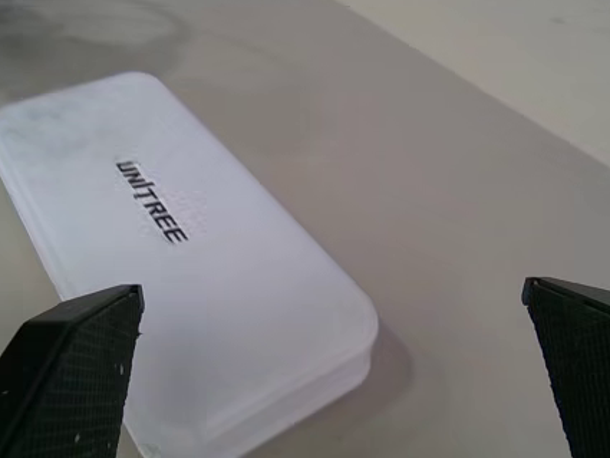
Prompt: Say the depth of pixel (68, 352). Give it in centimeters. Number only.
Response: 6.9

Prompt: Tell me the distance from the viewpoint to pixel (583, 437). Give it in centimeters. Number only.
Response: 8.1

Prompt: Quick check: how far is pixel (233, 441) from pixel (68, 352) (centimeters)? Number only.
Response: 10.9

